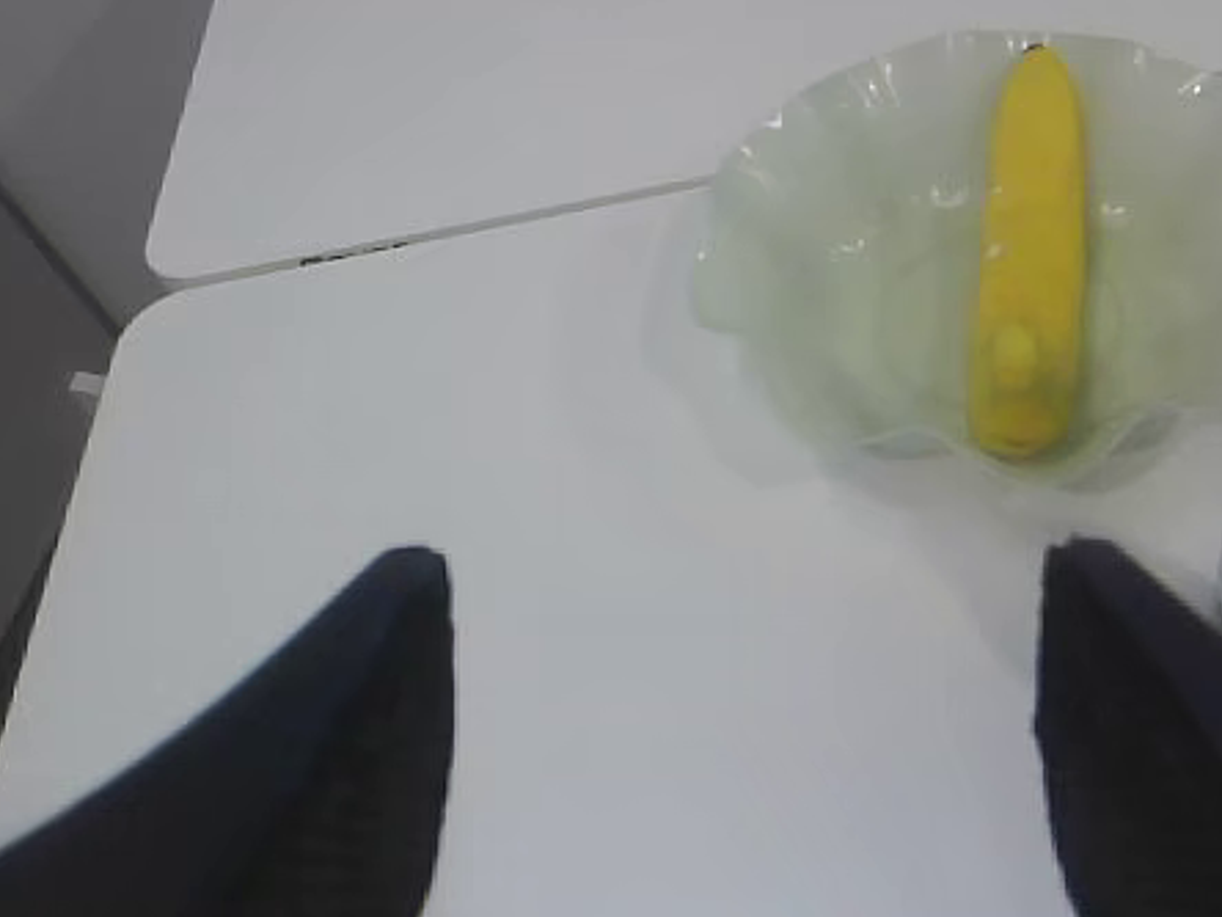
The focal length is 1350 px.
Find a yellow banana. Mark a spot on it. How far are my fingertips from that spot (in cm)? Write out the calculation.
Where the fingertips would meet: pixel (747, 684), depth ~ 12.0 cm
Yellow banana: pixel (1025, 367), depth ~ 39.0 cm
Forward = object depth - fingertip depth = 39.0 - 12.0 = 27.0 cm
Right of the fingertips ~ 8.6 cm
Down from the fingertips ~ -1.1 cm
Distance = sqrt(forward**2 + right**2 + down**2) = sqrt(27.0**2 + 8.6**2 + (-1.1)**2) = 28.4 cm
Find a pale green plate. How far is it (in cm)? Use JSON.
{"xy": [840, 251], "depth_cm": 53.8}
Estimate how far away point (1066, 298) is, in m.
0.467
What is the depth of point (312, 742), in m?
0.086
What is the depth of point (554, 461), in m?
0.508
